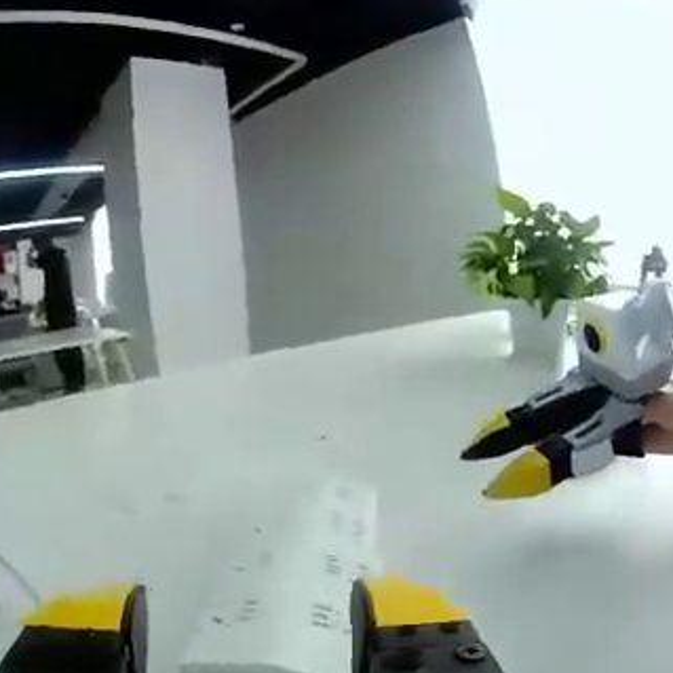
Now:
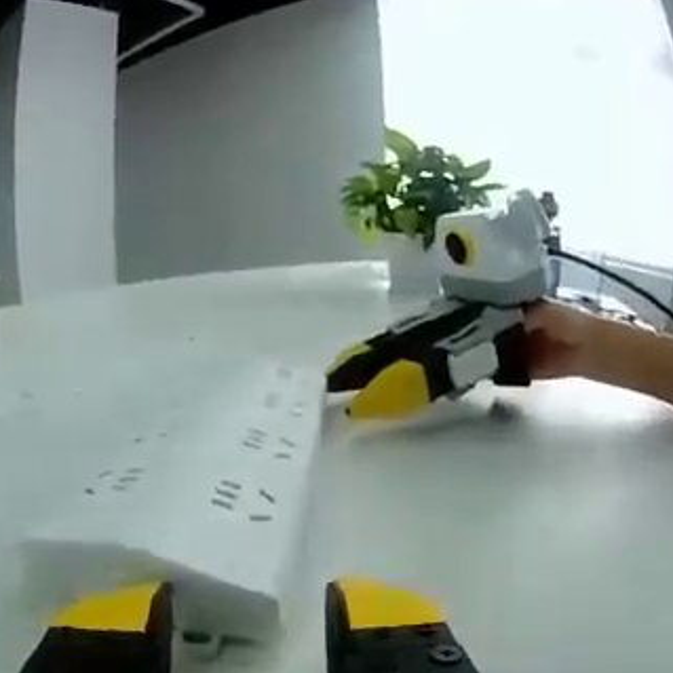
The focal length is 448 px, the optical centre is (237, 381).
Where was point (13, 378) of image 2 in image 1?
[158, 475]
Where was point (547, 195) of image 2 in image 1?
[656, 251]
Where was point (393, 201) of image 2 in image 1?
[511, 266]
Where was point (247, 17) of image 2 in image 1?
[349, 63]
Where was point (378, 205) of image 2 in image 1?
[498, 271]
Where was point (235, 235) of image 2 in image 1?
[361, 285]
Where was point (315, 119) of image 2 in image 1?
[429, 164]
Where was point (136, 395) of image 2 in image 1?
[270, 503]
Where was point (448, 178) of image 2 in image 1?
[562, 236]
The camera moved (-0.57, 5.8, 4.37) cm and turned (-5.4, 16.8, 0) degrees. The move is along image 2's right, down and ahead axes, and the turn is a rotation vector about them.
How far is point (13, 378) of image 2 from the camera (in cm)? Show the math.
Match in image 1: (158, 475)
Lens distortion: too large to triangulate
Depth by eye ≈ 36.7 cm
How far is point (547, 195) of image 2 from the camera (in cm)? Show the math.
Match in image 1: (656, 251)
Lens distortion: too large to triangulate
Depth by eye ≈ 68.0 cm
